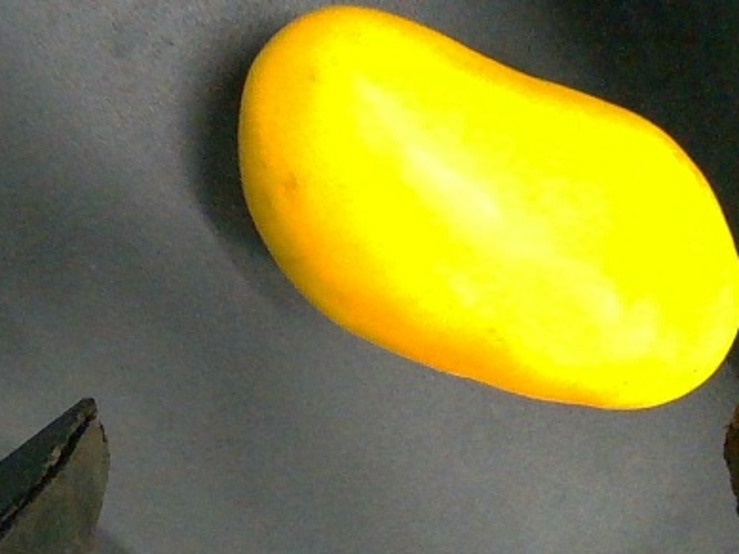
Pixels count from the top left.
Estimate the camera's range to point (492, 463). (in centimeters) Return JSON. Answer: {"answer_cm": 20.0}
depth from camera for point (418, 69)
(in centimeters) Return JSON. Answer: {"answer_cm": 11.8}
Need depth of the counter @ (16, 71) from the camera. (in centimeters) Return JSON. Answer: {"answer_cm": 13.2}
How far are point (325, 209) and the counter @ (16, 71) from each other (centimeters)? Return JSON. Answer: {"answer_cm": 6.4}
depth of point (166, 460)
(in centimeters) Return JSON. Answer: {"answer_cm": 16.6}
